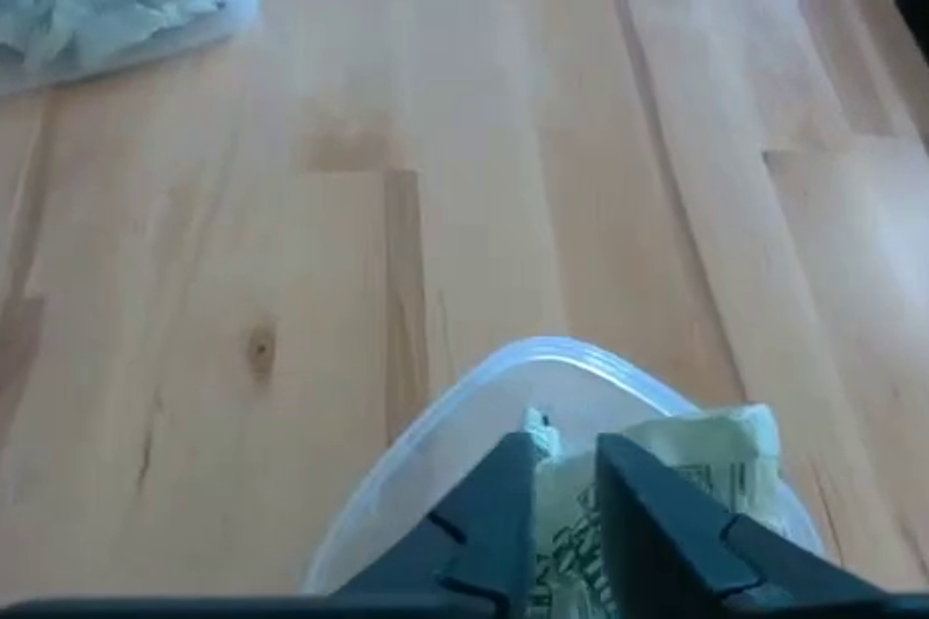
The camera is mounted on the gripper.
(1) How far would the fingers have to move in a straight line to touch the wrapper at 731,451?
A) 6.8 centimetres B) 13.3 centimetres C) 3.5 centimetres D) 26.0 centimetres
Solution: C
